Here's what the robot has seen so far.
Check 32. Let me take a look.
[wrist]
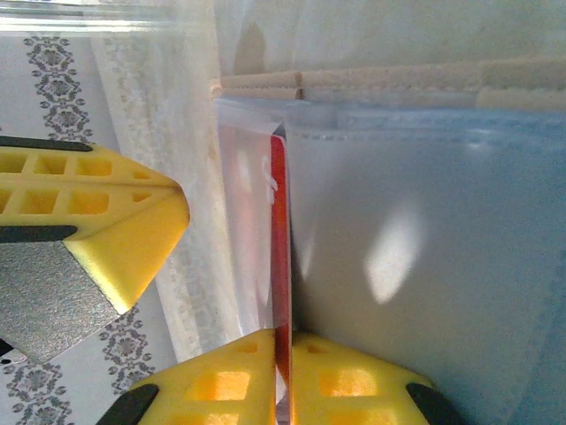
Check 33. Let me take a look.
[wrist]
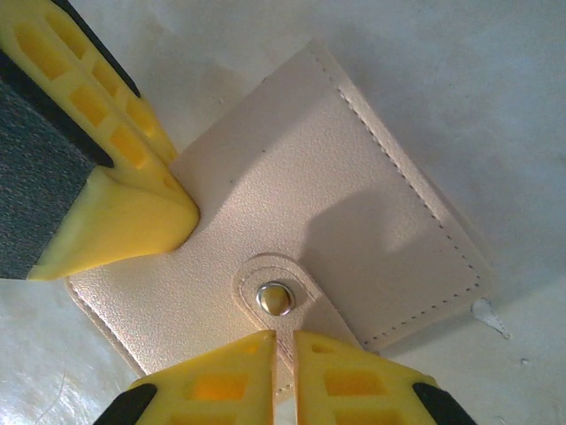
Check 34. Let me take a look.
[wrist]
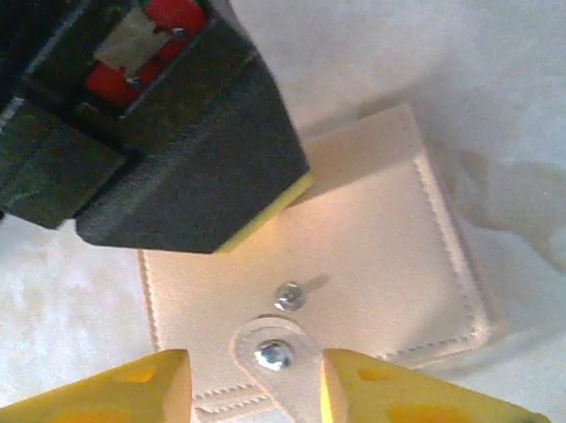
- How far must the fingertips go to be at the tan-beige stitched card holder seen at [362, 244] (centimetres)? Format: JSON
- {"answer_cm": 7.7}
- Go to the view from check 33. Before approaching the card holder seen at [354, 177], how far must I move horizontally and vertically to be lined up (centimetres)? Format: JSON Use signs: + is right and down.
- {"right_cm": 1.6, "down_cm": -4.5}
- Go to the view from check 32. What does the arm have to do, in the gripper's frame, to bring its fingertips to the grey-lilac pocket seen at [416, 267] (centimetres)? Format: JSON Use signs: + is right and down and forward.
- {"right_cm": 2.4, "down_cm": -3.6, "forward_cm": -1.5}
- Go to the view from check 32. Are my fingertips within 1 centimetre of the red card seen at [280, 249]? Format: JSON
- {"answer": false}
